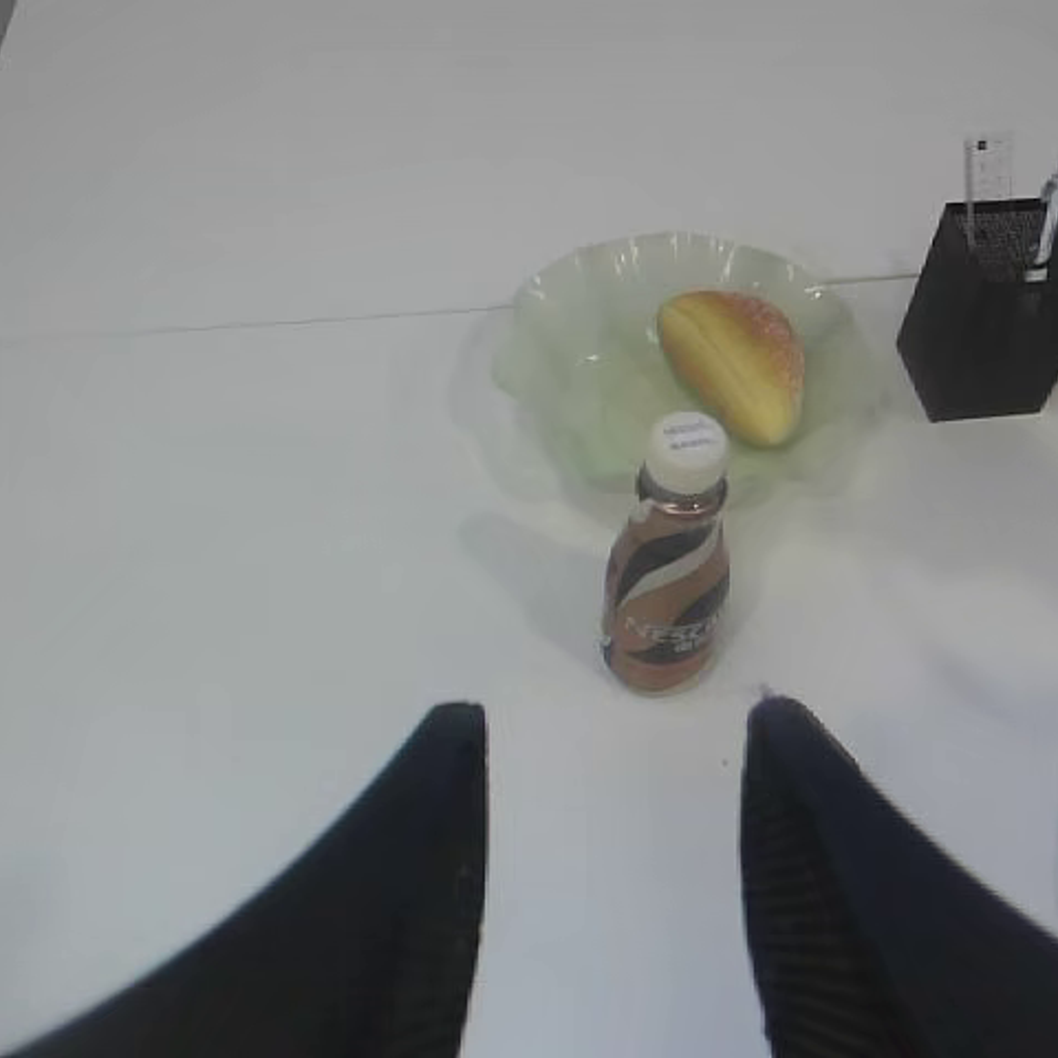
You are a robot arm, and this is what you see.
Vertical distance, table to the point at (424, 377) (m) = 0.000
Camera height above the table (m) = 0.476
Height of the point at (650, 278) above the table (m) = 0.030
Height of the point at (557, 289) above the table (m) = 0.041
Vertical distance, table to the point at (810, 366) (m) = 0.030
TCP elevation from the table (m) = 0.362
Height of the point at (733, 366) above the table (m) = 0.049
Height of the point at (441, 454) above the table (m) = 0.000
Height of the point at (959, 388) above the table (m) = 0.026
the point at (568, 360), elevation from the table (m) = 0.016
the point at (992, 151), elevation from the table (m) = 0.125
